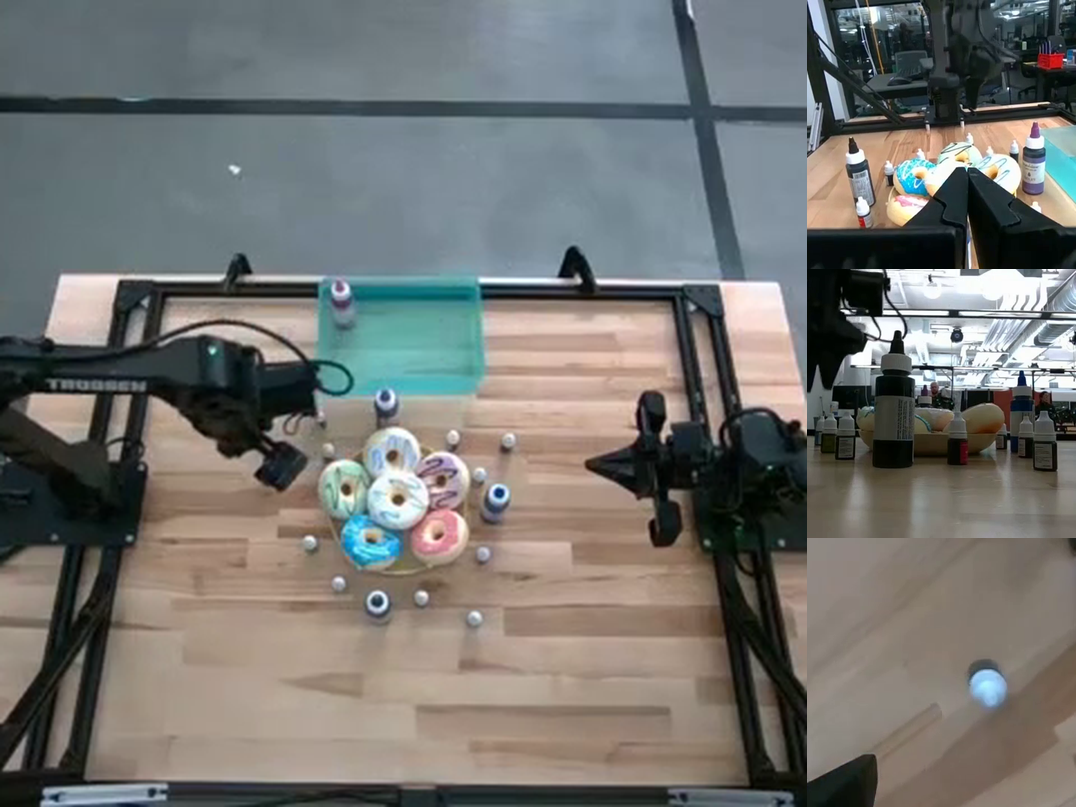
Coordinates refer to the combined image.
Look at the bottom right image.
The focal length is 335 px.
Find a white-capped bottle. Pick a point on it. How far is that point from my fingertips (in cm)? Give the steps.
Where the fingertips would meet: pixel (991, 774), depth ≈ 11.0 cm
White-capped bottle: pixel (987, 687), depth ≈ 15.1 cm
Forward = object depth - fingertip depth = 15.1 - 11.0 = 4.1 cm
Right of the fingertips ≈ 0.2 cm
Down from the fingertips ≈ -3.2 cm
Total distance = √(forward² + right² + down²) = √(4.1² + 0.2² + (-3.2)²) = 5.2 cm
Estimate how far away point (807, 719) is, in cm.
19.6
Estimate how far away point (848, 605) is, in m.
0.17
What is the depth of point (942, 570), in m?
0.17
